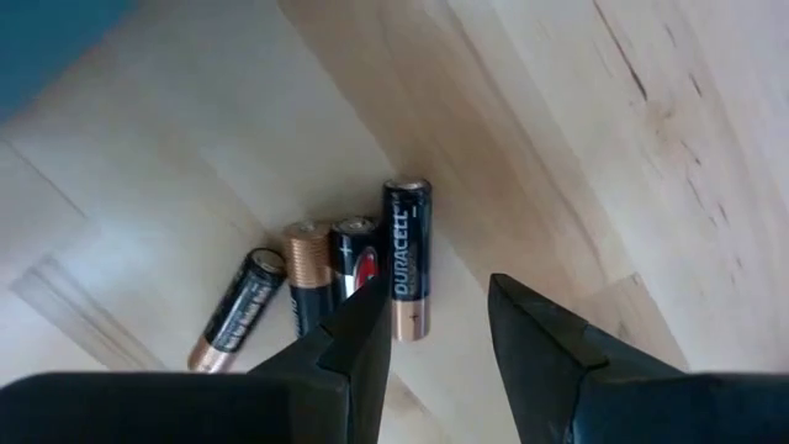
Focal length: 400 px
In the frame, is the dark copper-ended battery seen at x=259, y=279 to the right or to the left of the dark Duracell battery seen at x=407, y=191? left
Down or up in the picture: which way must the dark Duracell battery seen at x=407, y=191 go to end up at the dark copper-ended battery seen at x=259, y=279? down
